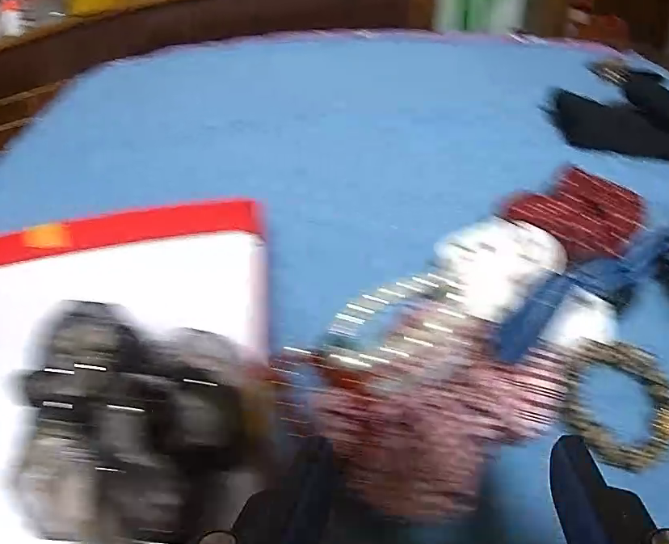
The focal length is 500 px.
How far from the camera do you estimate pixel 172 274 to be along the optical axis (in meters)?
0.259

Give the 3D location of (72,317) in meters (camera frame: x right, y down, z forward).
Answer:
(-0.101, 0.014, 0.170)

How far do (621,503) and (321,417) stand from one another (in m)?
0.115

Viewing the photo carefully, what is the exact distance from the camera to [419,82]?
484 mm

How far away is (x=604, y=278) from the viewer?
0.214 m

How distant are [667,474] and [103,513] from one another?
210 millimetres

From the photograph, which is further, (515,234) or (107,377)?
(515,234)

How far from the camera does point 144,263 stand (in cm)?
26.6

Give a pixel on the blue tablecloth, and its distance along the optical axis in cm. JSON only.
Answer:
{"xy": [329, 141], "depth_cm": 38.0}

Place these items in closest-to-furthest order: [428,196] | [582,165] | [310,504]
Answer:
[310,504] < [428,196] < [582,165]

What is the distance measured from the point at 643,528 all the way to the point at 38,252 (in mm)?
317

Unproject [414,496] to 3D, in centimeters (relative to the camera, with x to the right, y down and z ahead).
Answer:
(2.2, 6.9, 14.0)

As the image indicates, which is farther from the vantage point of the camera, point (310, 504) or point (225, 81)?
point (225, 81)

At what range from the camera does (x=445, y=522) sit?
6.08 inches

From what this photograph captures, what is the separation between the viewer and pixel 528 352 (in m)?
0.168

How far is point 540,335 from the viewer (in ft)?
0.571

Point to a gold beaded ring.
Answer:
(626, 404)

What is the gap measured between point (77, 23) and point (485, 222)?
795 millimetres

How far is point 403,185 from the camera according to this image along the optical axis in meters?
0.324

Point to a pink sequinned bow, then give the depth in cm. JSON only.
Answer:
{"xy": [434, 415], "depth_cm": 15.6}

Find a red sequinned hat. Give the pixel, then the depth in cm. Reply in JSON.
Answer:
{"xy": [578, 214], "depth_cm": 25.0}

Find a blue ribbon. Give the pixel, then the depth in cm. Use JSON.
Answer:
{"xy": [562, 295], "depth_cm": 18.7}
